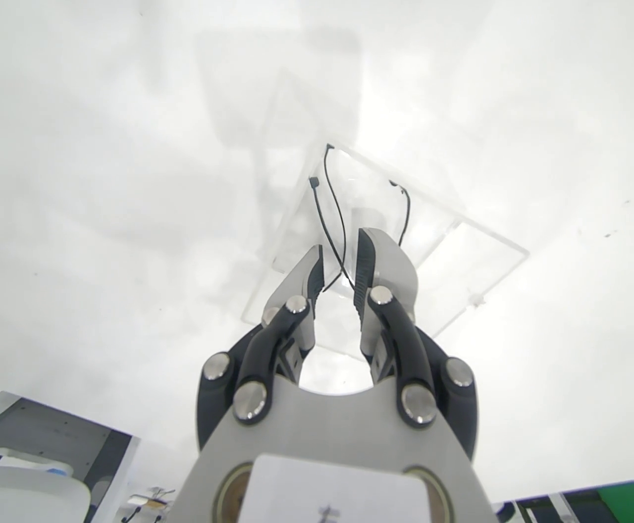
Q1. Estimate how far from the lens the spot at pixel (200, 77) is. Give it in centimeters. Round it.
A1. Around 9cm.

Q2. What depth does the camera see the spot at pixel (349, 42) at in centimeters? Round it.
A2. Close to 9cm.

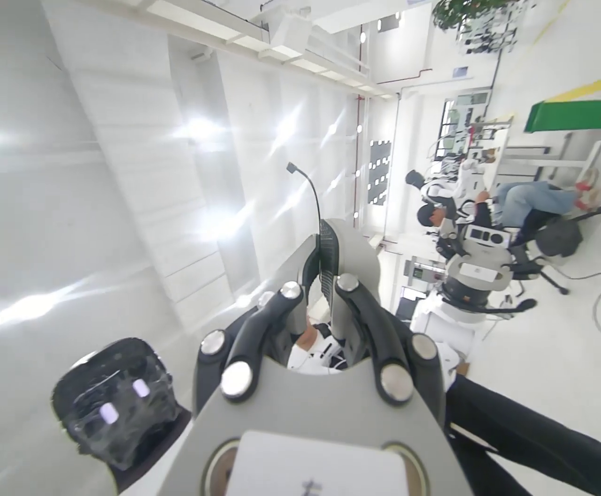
Q3. Estimate how far from the lens the spot at pixel (271, 293) is. Give it in centimeters. Round it.
A3. Around 9cm.

Q4. What depth does the camera see the spot at pixel (143, 433) at in centimeters? Round it.
A4. Close to 40cm.

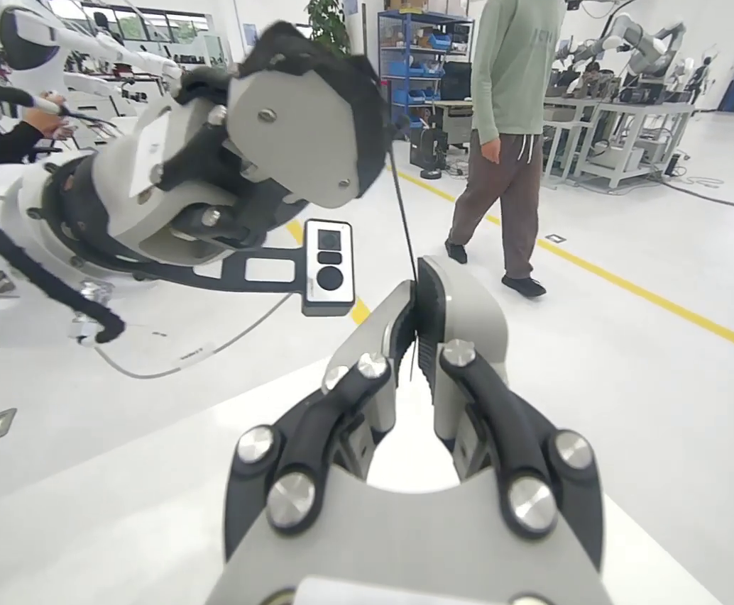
Q5. Estimate how far from the lens the spot at pixel (328, 176) is. Give it in centimeters. Round it.
A5. Around 13cm.

Q6. What depth does the camera see the spot at pixel (174, 232) at in centimeters? Round it.
A6. Close to 15cm.

